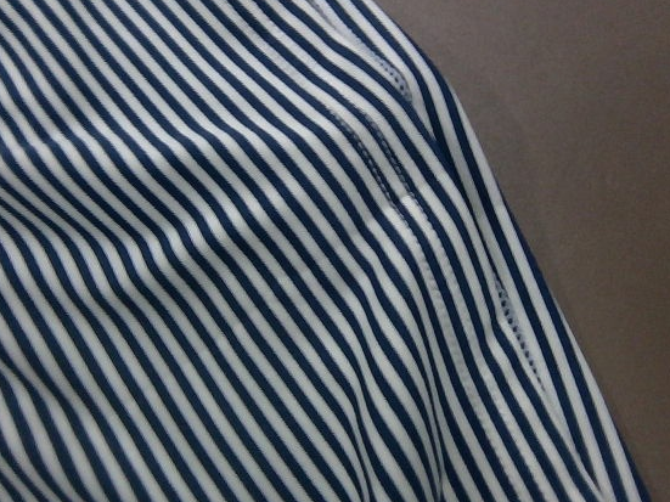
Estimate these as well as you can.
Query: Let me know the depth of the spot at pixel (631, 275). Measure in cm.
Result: 17.2 cm.
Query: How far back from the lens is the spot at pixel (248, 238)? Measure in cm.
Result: 17.2 cm.
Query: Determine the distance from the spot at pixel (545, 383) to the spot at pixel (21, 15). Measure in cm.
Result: 21.3 cm.
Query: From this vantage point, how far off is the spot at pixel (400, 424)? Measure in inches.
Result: 6.3 in.
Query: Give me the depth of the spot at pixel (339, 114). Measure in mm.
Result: 179 mm.
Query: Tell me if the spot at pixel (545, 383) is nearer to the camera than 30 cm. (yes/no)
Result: Yes.
